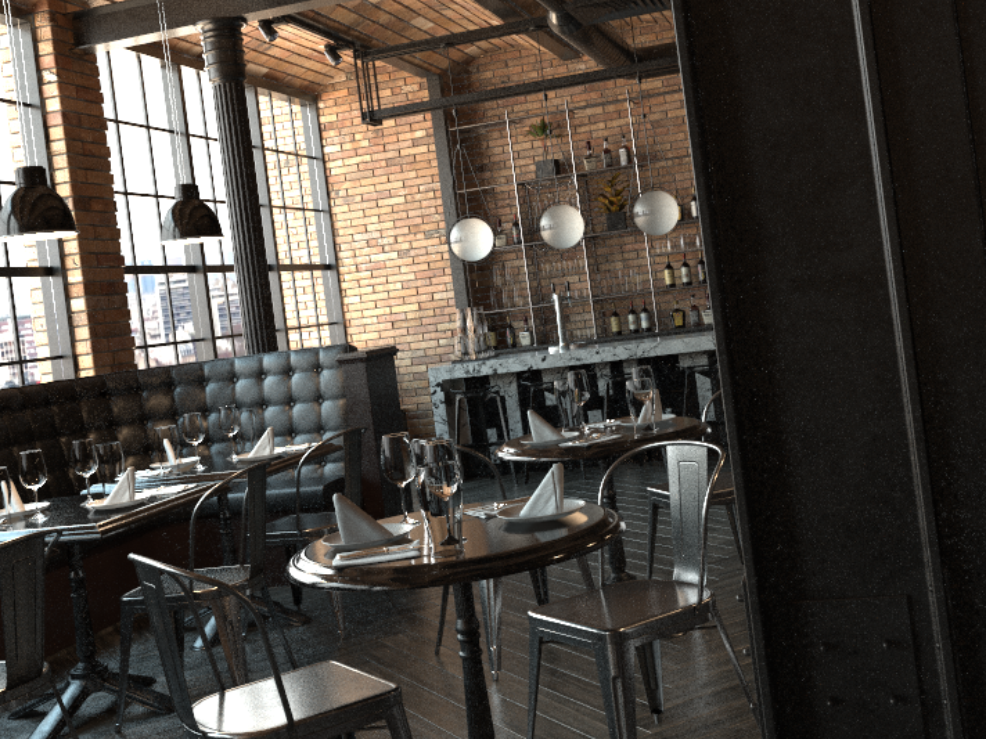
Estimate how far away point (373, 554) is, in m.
2.897
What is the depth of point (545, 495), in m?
3.092
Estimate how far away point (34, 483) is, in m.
4.385
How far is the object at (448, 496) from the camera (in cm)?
296.6
